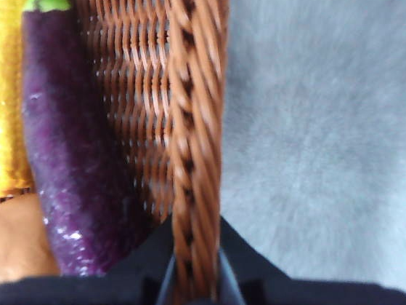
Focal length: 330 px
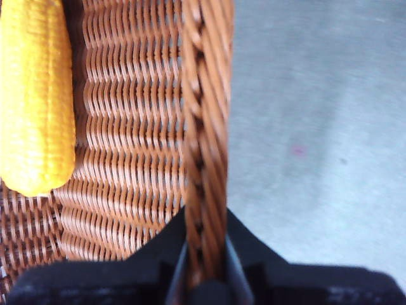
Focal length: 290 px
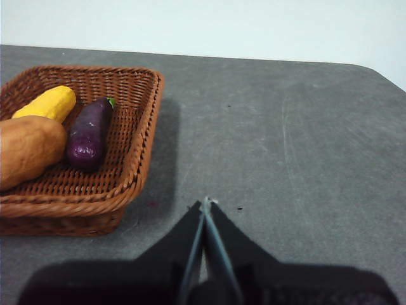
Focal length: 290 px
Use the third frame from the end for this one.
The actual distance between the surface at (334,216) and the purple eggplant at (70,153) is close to 5.7 inches.
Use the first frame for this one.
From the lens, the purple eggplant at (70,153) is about 5.7 inches away.
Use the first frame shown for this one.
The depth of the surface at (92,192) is 5.6 inches.
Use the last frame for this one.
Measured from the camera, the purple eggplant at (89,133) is 11.6 inches away.
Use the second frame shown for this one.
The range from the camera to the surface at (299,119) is 9.7 inches.
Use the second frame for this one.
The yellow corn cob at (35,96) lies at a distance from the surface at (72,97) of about 1.0 inches.
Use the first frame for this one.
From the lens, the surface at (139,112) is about 6.5 inches away.
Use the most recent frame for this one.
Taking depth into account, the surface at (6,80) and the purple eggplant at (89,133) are 13.6 inches apart.
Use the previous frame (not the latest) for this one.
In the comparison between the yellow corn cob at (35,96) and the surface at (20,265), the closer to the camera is the yellow corn cob at (35,96).
